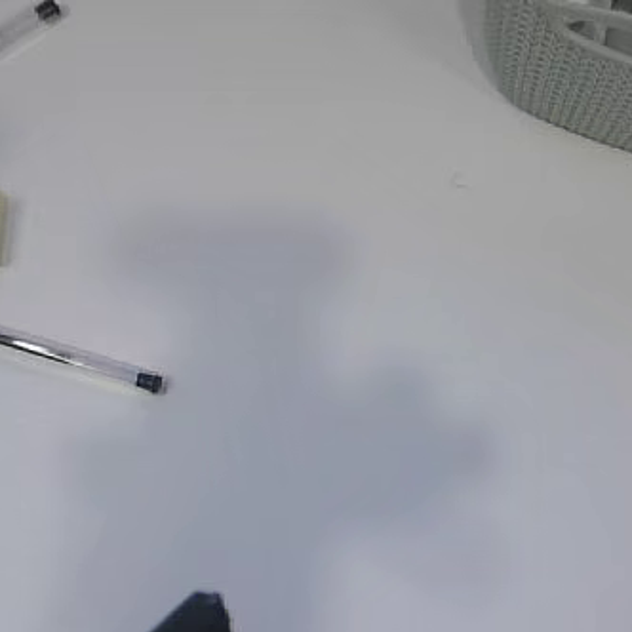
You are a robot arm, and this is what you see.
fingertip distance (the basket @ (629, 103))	35 cm
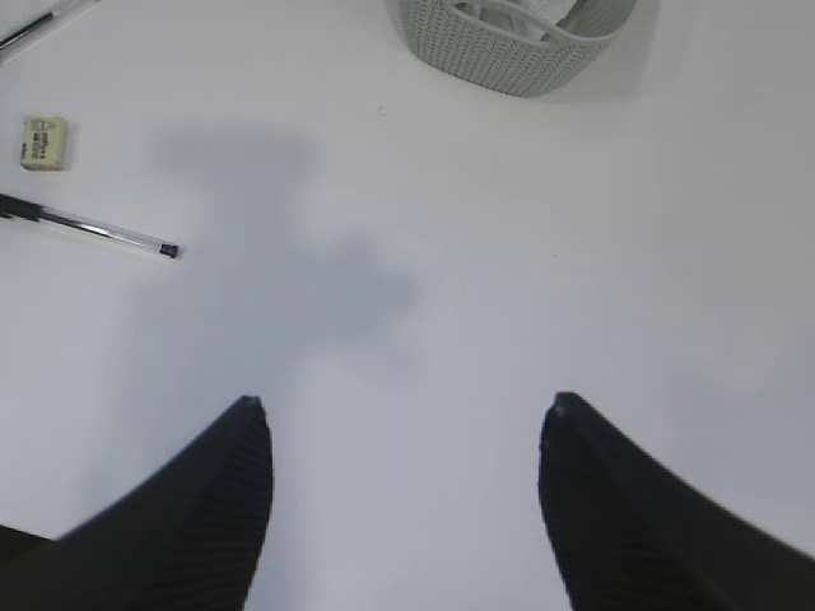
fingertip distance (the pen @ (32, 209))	35 cm
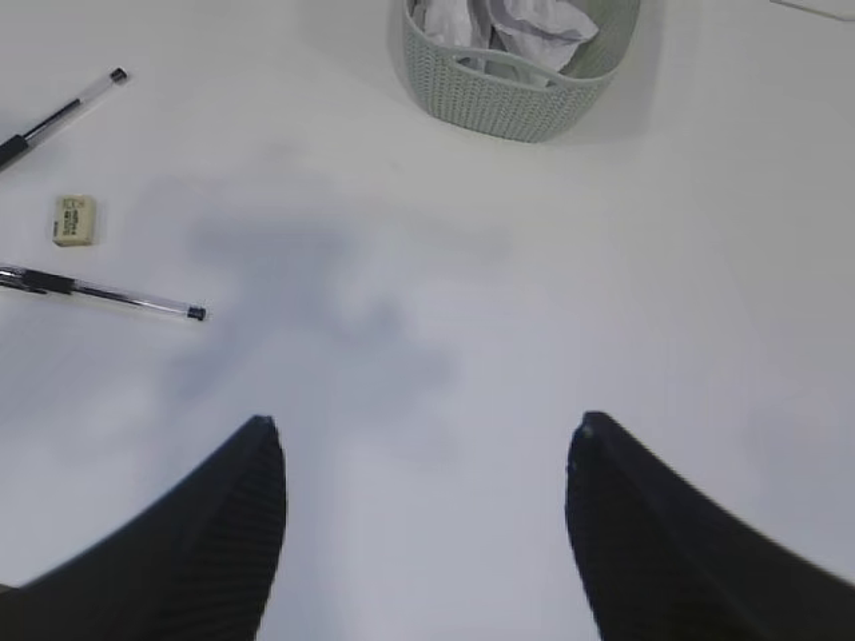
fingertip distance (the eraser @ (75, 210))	39 cm
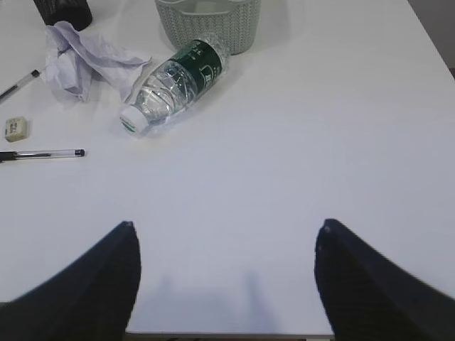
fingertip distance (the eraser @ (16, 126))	43 cm
